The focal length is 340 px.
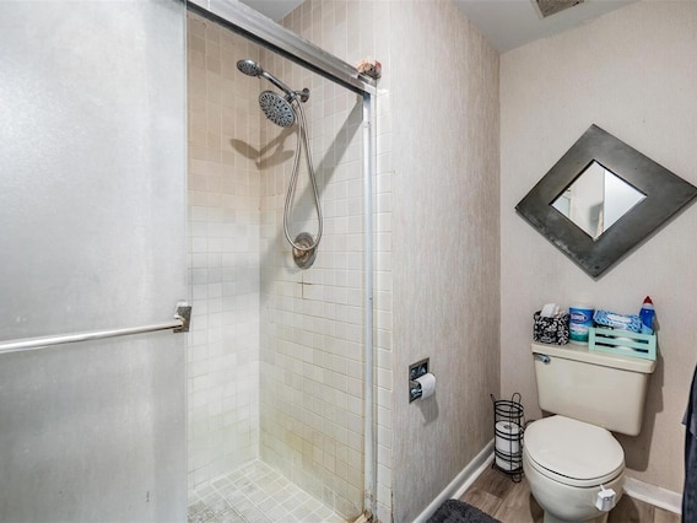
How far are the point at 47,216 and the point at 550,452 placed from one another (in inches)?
69.3

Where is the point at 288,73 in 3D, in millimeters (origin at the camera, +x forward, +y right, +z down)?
(1672, -285, -914)

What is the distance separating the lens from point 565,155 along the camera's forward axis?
1.79m

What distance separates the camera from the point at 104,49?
29.3 inches

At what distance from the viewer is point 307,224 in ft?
5.42

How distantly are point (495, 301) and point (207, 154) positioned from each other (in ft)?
5.84

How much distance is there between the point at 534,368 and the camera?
1.88 metres

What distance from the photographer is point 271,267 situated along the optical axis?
188 cm

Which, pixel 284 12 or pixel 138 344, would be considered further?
pixel 284 12

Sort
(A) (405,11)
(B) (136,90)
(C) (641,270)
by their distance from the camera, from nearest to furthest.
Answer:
(B) (136,90)
(A) (405,11)
(C) (641,270)

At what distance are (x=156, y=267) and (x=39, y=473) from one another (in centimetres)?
44

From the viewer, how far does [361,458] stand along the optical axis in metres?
1.43

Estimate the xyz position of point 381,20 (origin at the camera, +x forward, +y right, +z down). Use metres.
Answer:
(1.31, 0.13, -0.93)

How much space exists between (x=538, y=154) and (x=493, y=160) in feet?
0.77

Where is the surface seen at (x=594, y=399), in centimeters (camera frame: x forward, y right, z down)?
(155, 116, 65)

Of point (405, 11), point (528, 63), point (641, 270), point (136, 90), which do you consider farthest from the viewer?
point (528, 63)

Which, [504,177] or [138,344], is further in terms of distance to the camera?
[504,177]

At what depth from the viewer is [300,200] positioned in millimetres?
1687

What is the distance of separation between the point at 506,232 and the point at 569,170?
0.46 m

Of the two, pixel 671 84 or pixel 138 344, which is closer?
pixel 138 344

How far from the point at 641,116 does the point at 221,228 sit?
2.16 meters

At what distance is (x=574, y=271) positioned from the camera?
1768 millimetres

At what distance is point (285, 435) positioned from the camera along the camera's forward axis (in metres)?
1.80
